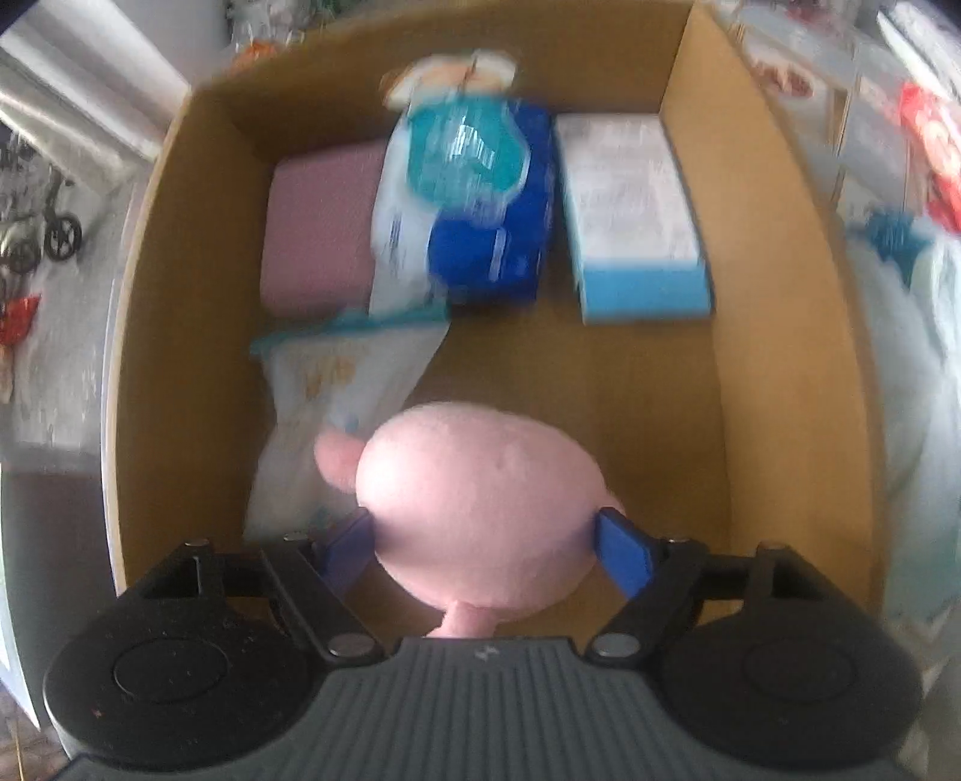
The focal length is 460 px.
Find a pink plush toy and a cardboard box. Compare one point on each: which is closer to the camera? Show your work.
Pink plush toy: pixel (482, 503), depth ≈ 13.3 cm
Cardboard box: pixel (736, 429), depth ≈ 20.2 cm
Compare the depths: 13.3 < 20.2
Closer: pink plush toy
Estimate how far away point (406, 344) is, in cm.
22.3
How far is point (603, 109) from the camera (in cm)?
22.8
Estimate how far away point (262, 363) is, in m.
0.228
